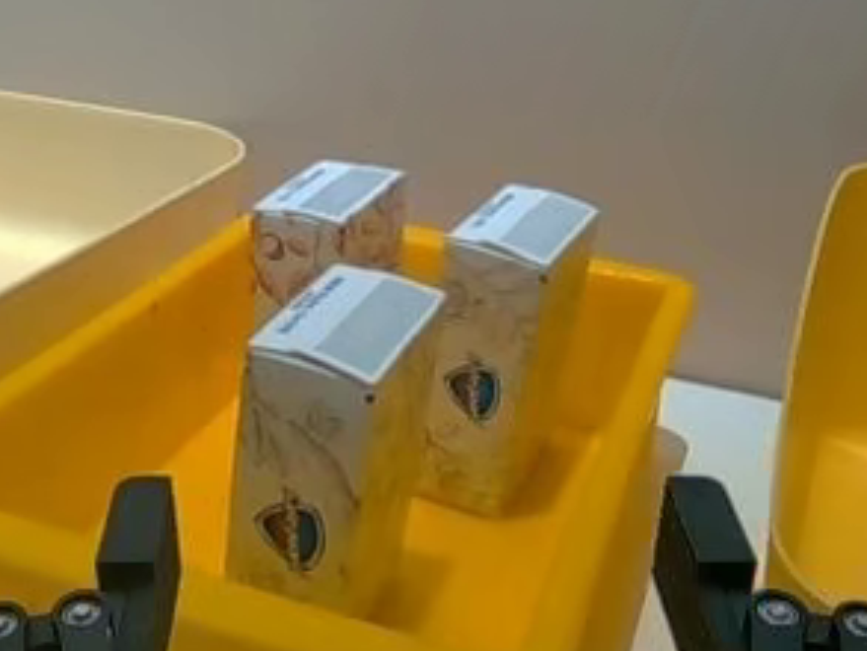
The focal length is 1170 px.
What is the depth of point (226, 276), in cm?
44.8
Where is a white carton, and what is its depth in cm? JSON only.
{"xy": [525, 244], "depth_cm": 36.4}
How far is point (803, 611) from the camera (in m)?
0.147
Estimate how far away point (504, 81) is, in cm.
50.2
